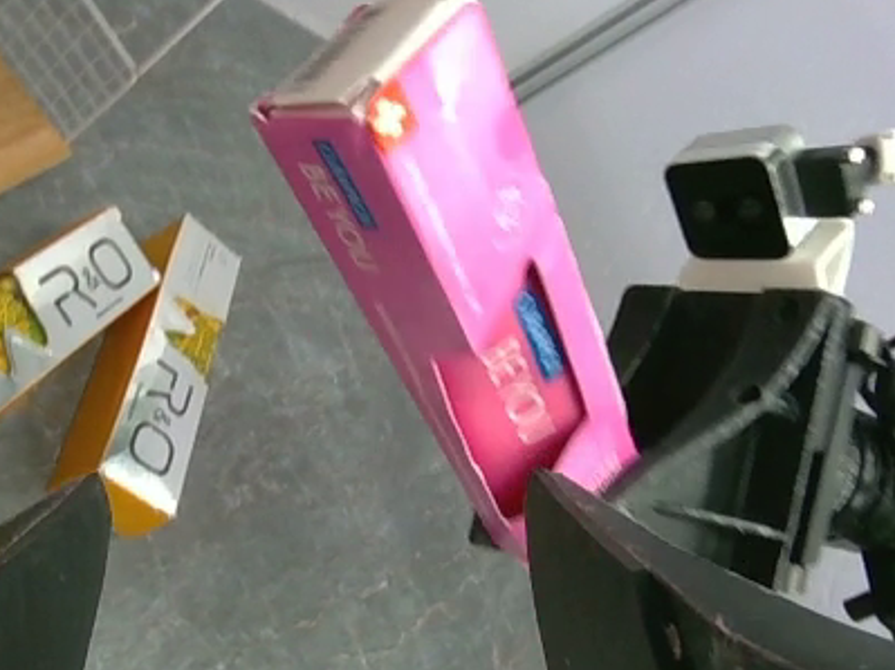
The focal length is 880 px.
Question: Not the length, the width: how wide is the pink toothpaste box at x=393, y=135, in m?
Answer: about 0.050 m

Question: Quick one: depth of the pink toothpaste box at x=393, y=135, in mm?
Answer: about 166 mm

